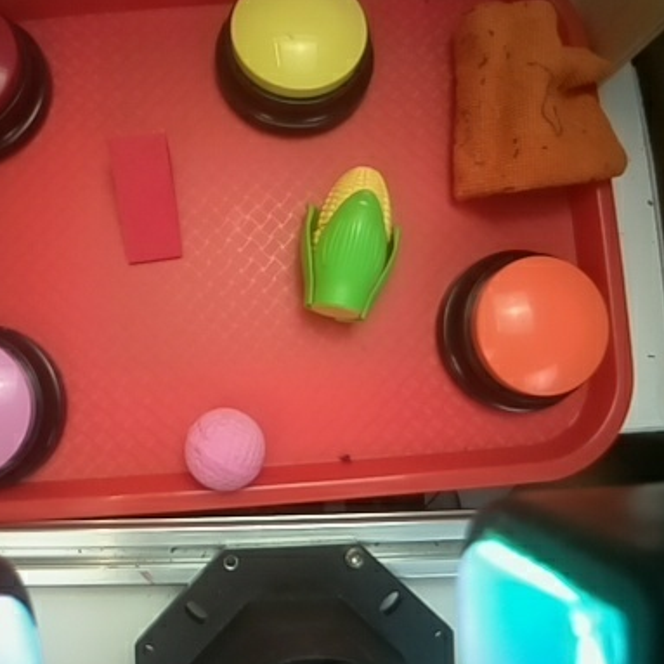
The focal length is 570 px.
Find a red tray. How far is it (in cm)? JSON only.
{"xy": [241, 493], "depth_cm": 29.0}
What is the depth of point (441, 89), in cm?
31.7
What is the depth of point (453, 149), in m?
0.32
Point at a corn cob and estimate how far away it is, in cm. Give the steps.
Location: (351, 248)
Edges: (350, 170), (350, 321)
Apparent span = 321 - 170 = 151 px
Actual span ≈ 7.6 cm
Distance from the camera = focal length × actual span / apparent span = 570 × 7.6 / 151 = 28.7 cm
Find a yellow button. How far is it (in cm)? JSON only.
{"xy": [299, 30], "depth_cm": 28.0}
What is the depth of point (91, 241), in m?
0.31
